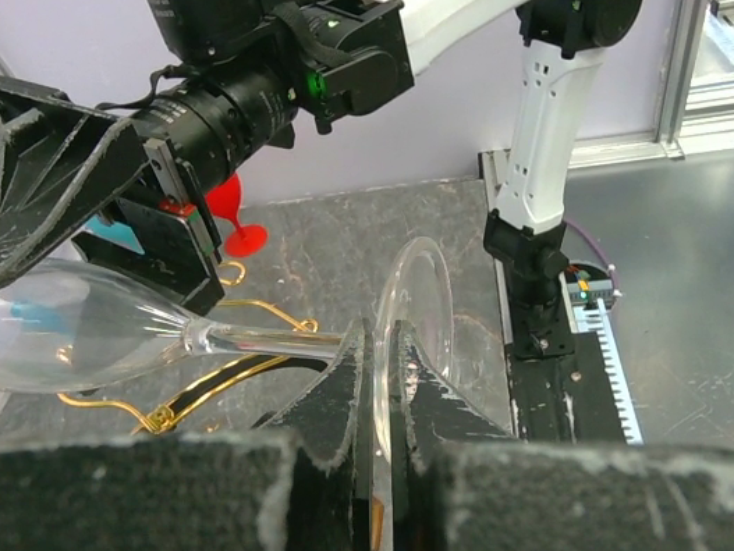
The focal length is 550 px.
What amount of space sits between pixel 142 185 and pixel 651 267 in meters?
0.64

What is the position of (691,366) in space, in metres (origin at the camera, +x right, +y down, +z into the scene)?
(0.363, 0.102, 0.590)

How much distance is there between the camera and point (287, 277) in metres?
0.83

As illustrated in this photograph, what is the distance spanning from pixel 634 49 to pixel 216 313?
28.77 inches

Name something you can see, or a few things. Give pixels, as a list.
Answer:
- clear wine glass (63,326)

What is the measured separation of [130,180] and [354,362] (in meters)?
0.16

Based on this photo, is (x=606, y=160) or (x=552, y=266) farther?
(x=606, y=160)

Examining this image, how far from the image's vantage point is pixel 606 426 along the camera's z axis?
57.0cm

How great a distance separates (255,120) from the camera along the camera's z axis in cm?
30.3

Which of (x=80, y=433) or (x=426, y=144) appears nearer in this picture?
(x=80, y=433)

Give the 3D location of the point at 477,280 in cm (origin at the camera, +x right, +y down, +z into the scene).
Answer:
(15.3, 0.6, 75.0)

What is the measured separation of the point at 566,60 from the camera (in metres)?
0.44

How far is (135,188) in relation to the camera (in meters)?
0.27

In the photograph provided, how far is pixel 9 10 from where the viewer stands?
78.9 centimetres

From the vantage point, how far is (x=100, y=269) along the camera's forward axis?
21.3cm

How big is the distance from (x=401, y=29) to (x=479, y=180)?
1.916ft

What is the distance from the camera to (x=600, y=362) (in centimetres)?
61.9
